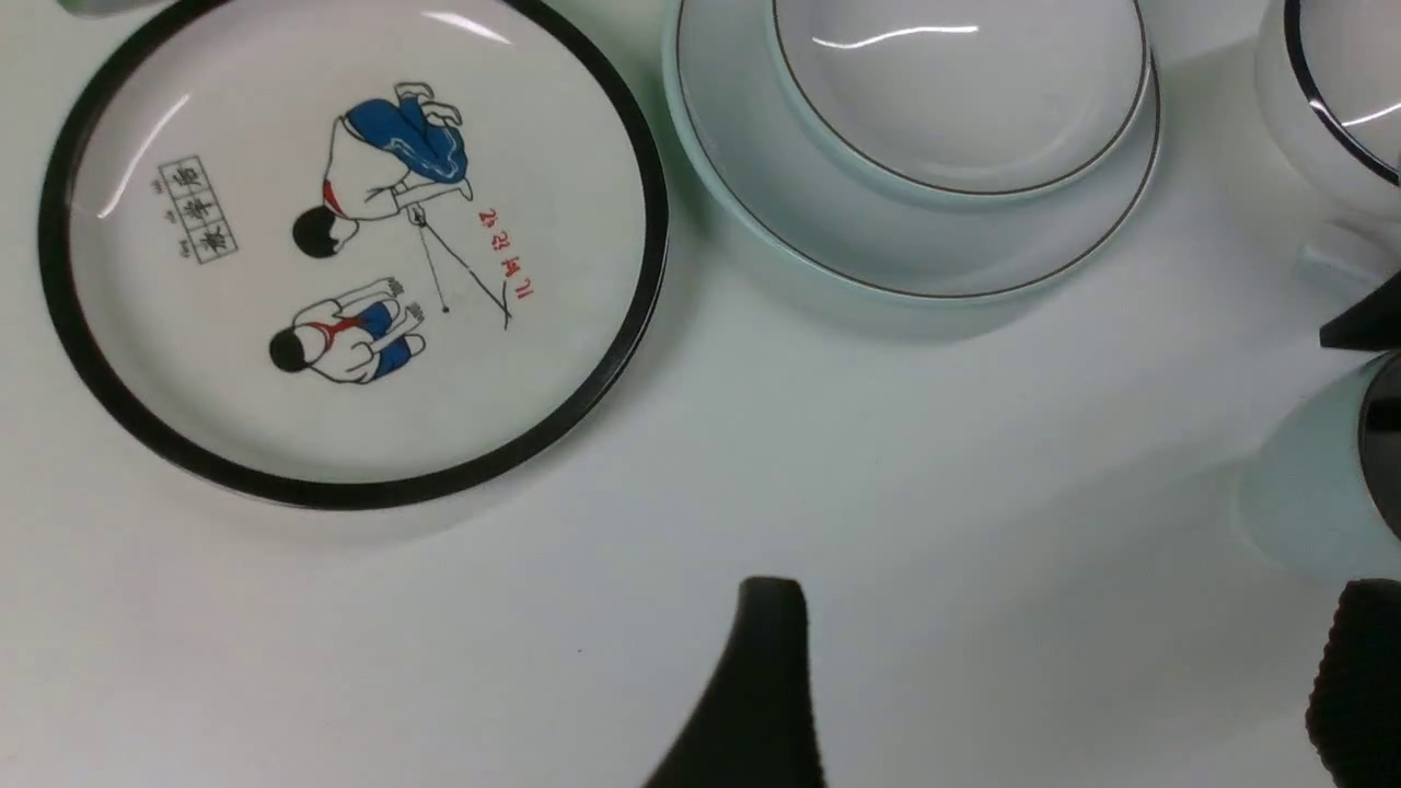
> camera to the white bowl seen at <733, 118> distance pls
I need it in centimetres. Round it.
35
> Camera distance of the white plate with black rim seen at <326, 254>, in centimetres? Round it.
32
